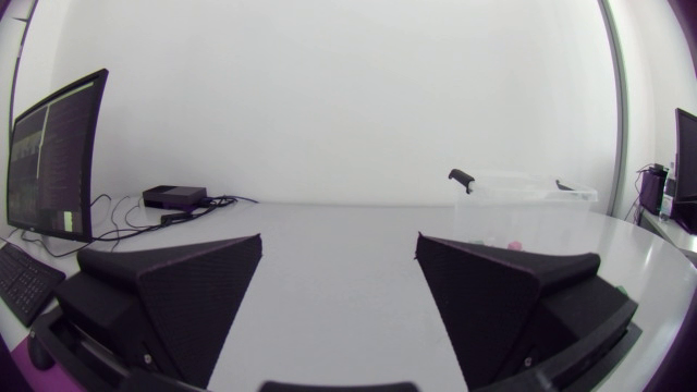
Say the depth of the container near <523, 205>.
0.287 m.
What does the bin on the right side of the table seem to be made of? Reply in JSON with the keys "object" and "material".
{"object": "bin", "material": "clear plastic"}
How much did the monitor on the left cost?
The photo can't tell me what the monitor cost.
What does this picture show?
Two black gripper fingers reach over a white table, with a clear bin, a monitor, a keyboard and some cables around them.
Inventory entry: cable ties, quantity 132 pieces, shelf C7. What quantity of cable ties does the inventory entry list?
The entry lists 132 pieces.
